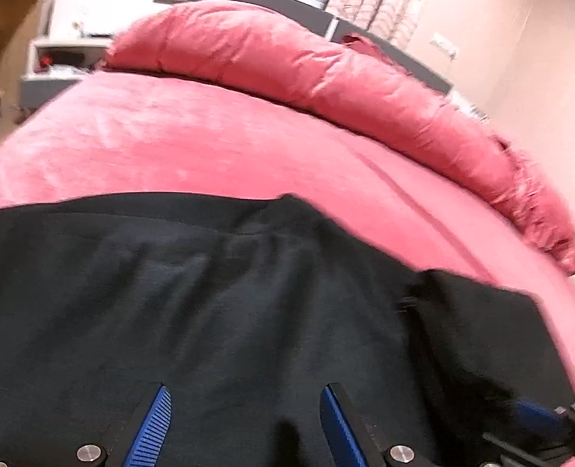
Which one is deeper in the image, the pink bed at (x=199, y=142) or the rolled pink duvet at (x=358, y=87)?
Looks like the rolled pink duvet.

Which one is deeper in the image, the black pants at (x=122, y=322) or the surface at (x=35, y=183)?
Looks like the surface at (x=35, y=183).

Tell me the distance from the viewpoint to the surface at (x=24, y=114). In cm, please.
Somewhere near 129.3 cm.

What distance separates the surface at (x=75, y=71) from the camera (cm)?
I'd say 122.9 cm.

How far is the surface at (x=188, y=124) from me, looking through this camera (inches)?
About 16.1 in from the camera.

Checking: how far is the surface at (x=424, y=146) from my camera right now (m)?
0.761 m, roughly.

